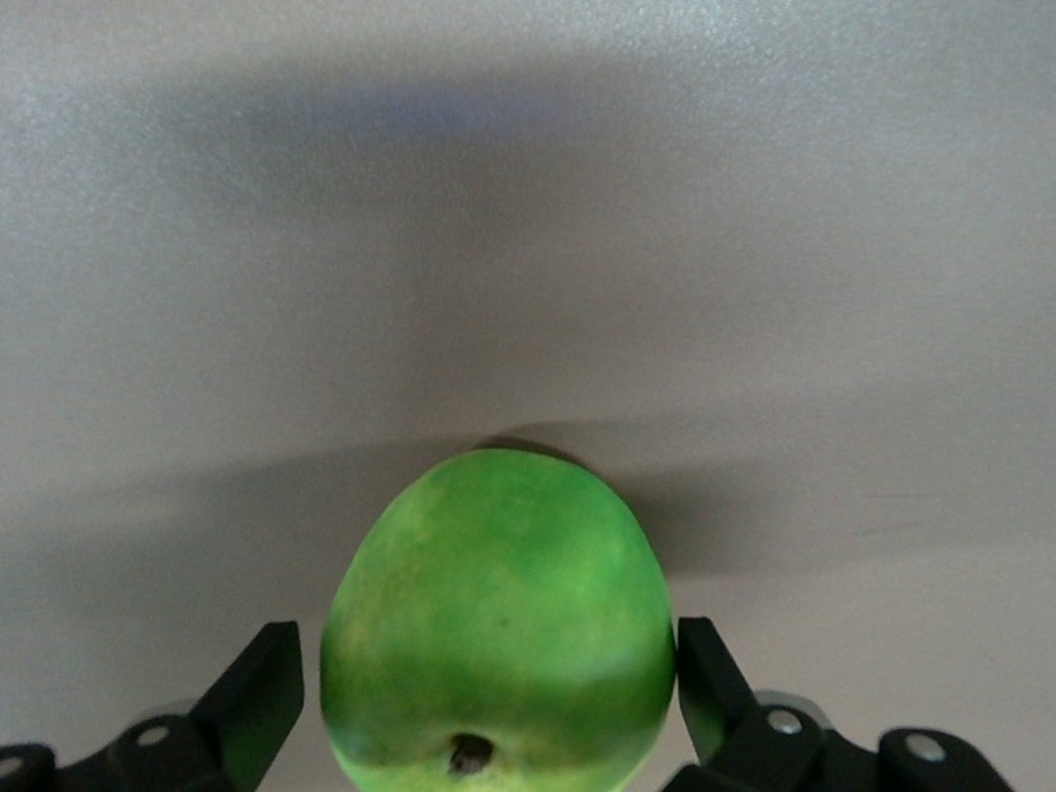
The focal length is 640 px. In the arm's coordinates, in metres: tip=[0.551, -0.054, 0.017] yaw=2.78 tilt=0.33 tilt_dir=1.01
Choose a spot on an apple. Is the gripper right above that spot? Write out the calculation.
Apple: at (495, 637)
Spot straight below the gripper: (498, 570)
Error right in the image ≈ 0.007 m
Error up in the image ≈ 0.033 m (as if seen from straight overhead; perspective puts the point's pixel below the landing spot)
Image right, in the arm's axes = (cos(yaw), sin(yaw)) = (cos(2.78), sin(2.78)) = (-0.935, 0.354)
Image up, in the arm's axes = (-sin(yaw), cos(yaw)) = (-0.354, -0.935)
Move = error right * image right + error up * image up = 0.007 * (-0.935, 0.354) + 0.033 * (-0.354, -0.935) = (-0.018, -0.028) m
Goal = tip + move = (0.551, -0.054) + (-0.018, -0.028) = (0.533, -0.082) m
Length of the move = sqrt((-0.018)^2 + (-0.028)^2) = 0.033 m
Lined up (within 0.02 m)? 0.033 >= 0.02, so no
